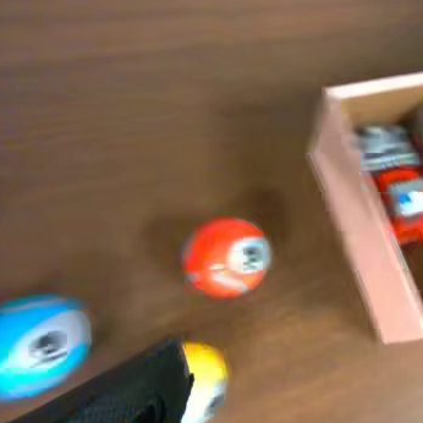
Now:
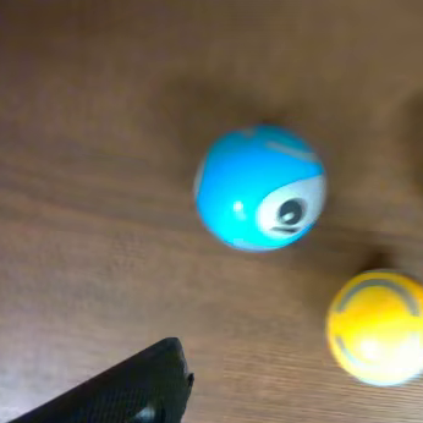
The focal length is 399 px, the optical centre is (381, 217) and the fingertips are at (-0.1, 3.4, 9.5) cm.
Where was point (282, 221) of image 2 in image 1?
[41, 354]
